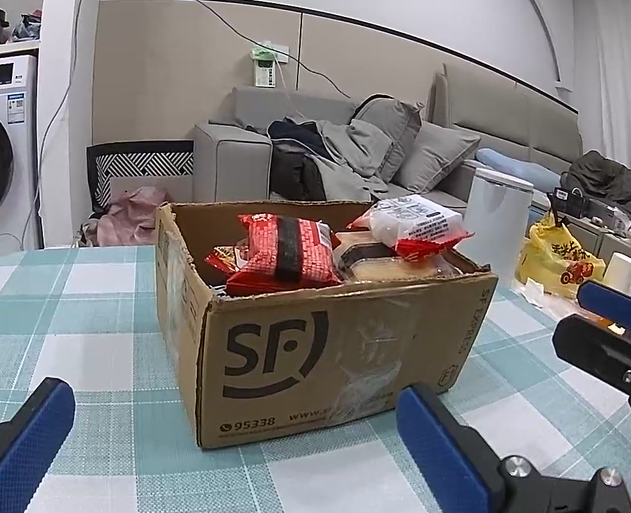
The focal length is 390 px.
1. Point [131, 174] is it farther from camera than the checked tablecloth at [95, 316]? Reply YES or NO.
YES.
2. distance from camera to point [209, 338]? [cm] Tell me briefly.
From where the picture was taken, point [209, 338] is about 16.6 centimeters away.
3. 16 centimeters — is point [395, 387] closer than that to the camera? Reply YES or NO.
NO.
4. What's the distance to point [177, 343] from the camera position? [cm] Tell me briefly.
From the viewpoint of this photo, point [177, 343] is 22.7 centimeters away.
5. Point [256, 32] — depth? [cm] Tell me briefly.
The range from the camera to point [256, 32] is 171.9 centimeters.
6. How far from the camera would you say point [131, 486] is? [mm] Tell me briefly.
From where the picture was taken, point [131, 486] is about 162 millimeters away.
